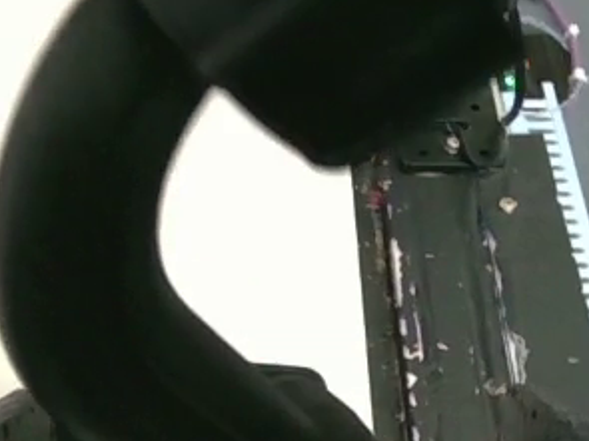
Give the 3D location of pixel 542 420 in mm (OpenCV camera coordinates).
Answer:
(35, 29, 121)

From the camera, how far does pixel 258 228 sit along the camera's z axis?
531 millimetres

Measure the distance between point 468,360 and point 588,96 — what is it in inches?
9.28

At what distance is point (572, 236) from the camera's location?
1.769 feet

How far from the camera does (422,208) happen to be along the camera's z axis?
21.57 inches

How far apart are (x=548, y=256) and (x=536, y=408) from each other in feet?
1.38

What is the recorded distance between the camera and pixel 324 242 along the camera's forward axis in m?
0.53

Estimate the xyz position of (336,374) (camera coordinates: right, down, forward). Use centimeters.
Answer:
(2.3, 8.6, 47.6)

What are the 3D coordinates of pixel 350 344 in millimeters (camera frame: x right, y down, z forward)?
(32, 71, 489)

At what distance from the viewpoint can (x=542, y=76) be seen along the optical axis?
620 millimetres

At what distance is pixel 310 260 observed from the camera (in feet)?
1.71

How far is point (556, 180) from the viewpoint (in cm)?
56.6

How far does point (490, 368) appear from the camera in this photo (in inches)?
18.96

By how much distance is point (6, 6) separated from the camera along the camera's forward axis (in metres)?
0.63
